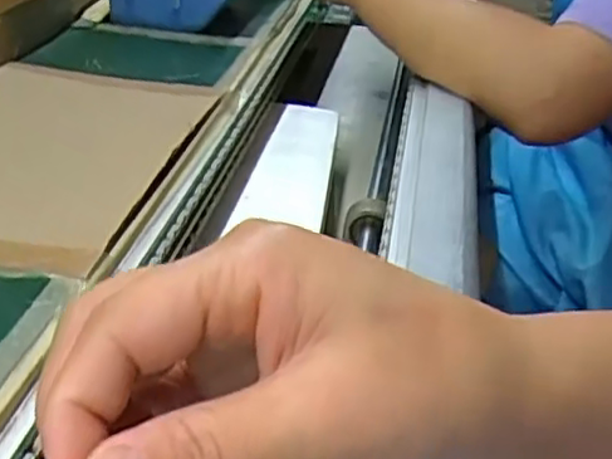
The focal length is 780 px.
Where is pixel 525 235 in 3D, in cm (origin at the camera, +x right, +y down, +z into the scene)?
(23.2, 0.7, 85.5)

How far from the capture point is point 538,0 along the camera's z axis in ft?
5.54

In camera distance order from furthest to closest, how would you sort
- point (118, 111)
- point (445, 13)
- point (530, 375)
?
point (445, 13) > point (118, 111) > point (530, 375)

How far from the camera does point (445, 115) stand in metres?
0.64

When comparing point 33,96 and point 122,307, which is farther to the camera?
point 33,96

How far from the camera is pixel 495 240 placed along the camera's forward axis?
865 mm

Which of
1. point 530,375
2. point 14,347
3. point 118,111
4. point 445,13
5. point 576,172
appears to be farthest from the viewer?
point 576,172

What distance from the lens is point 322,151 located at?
0.69 meters

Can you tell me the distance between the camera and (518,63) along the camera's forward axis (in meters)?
0.62

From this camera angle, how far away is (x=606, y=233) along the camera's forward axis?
804 mm

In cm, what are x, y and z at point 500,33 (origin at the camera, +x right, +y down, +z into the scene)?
(15.1, -15.3, 63.0)

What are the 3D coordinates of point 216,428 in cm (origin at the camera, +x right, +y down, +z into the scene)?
(-1.9, 4.2, 16.5)

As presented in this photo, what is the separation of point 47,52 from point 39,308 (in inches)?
16.75

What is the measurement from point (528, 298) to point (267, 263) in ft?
2.32

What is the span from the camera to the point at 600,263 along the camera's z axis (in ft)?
2.59

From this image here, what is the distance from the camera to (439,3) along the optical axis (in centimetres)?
68.5

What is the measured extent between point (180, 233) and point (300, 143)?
0.830 feet

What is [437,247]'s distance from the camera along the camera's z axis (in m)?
0.43

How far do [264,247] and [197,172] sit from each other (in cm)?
34.6

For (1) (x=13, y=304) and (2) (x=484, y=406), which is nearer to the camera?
(2) (x=484, y=406)

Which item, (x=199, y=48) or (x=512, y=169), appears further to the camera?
(x=512, y=169)

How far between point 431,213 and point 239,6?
0.51m

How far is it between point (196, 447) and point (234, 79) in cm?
53.2
